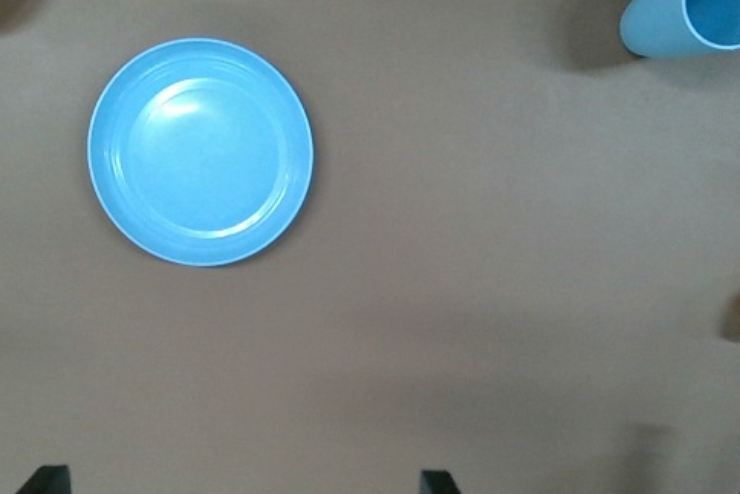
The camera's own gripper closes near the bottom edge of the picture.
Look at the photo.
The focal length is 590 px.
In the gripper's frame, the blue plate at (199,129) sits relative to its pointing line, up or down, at 6 inches up.
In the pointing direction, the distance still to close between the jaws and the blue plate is 15 inches.
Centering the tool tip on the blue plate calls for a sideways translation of 3 inches to the left.
